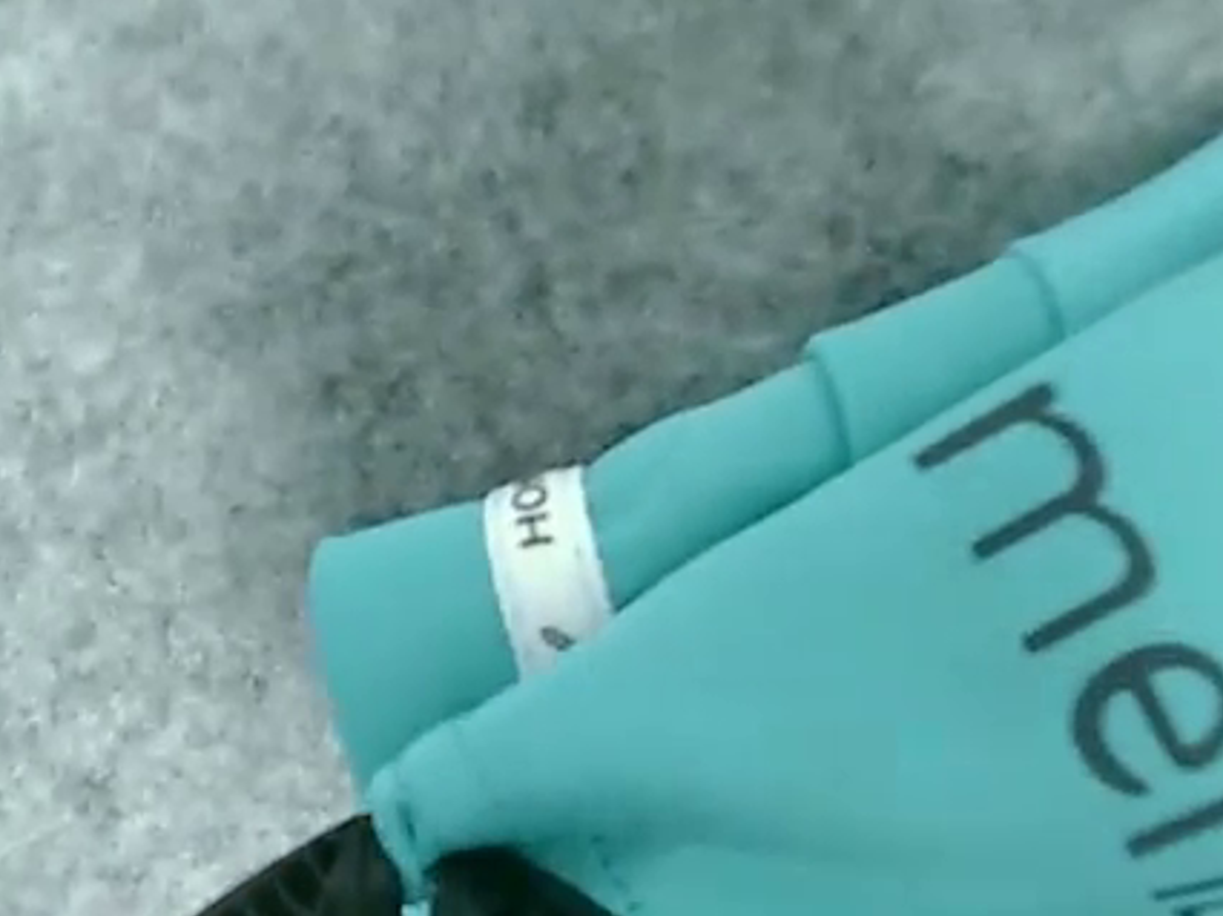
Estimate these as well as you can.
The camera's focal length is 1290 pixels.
Q: How much is the width of the small white tag (mm)?
A: 10 millimetres
Q: how big is the small white tag lengthwise
Answer in mm.
A: 16 millimetres
